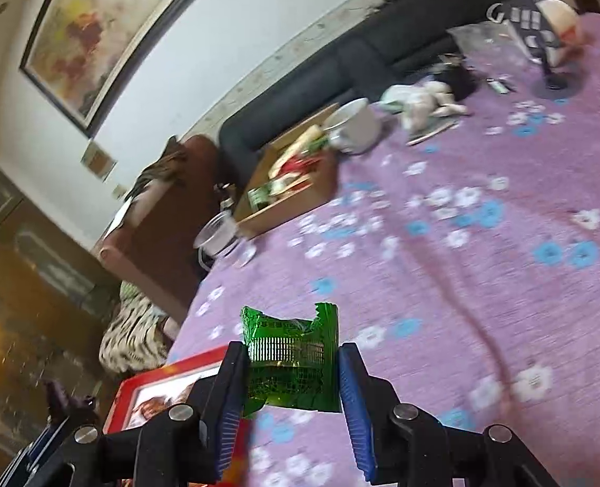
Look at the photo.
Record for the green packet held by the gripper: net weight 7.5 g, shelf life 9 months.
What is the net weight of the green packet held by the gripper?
The net weight of the green packet is 7.5 g.

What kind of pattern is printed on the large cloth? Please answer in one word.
Floral

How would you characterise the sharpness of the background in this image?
Somewhat blurry

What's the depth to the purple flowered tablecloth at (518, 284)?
Approximately 7.6 inches.

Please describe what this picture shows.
A gripper holds a small shiny green packet above a purple floral cloth, with a cardboard box, a white cup and other household items in the background of a room.

